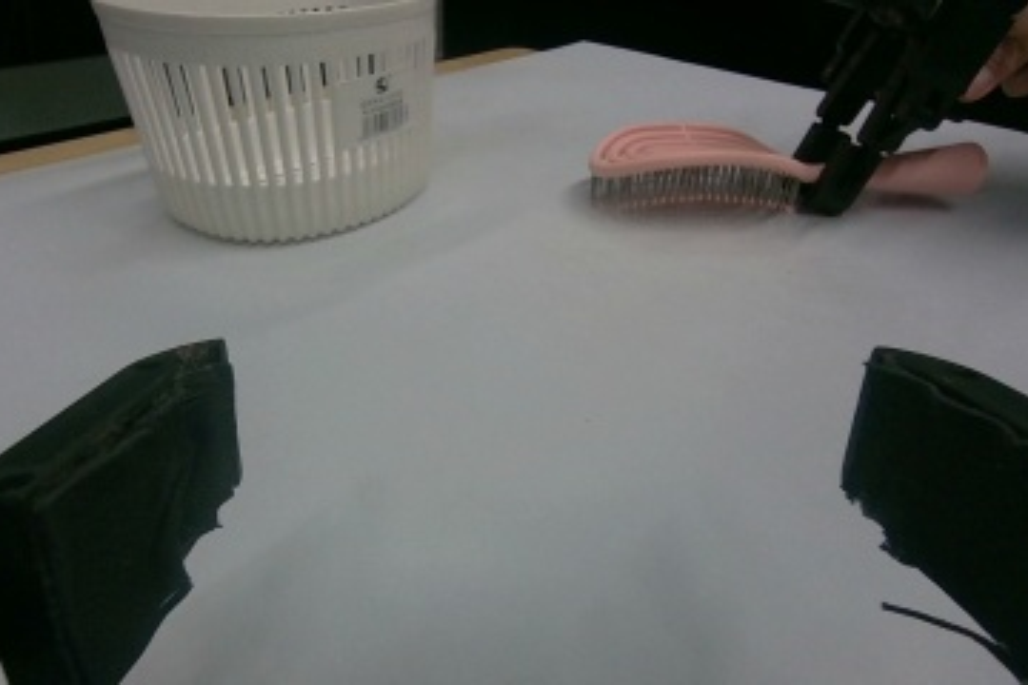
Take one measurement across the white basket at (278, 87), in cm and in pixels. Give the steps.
Real span ≈ 13.7 cm
Edge pixels: (135, 121), (429, 121)
Span in pixels = 429 - 135 = 294 px
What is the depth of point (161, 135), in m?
0.28
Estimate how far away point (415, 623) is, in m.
0.15
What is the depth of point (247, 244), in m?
0.30
